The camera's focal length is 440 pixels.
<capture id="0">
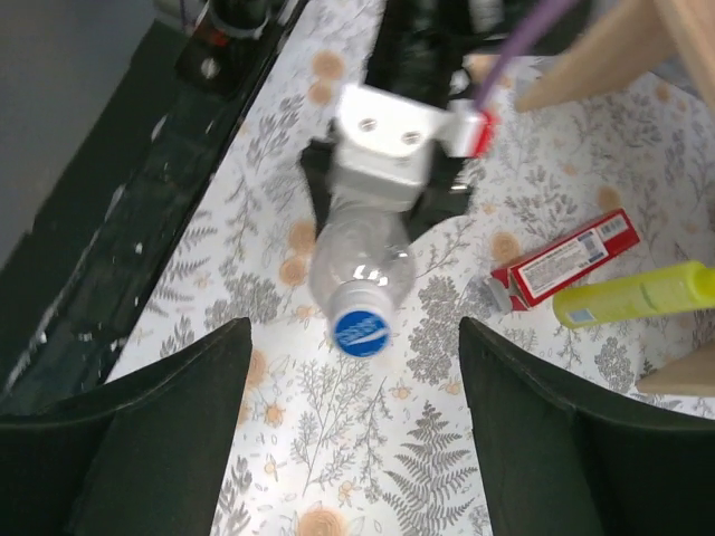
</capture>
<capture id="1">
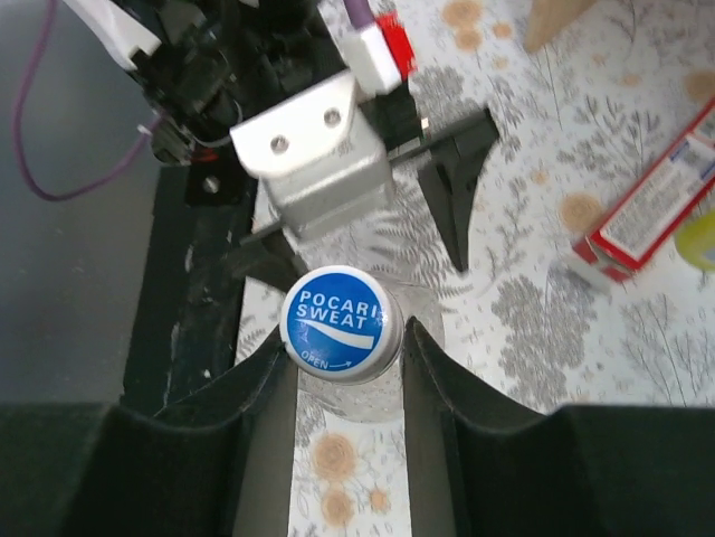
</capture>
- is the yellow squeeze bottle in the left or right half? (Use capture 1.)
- right
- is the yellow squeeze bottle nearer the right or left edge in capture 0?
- right
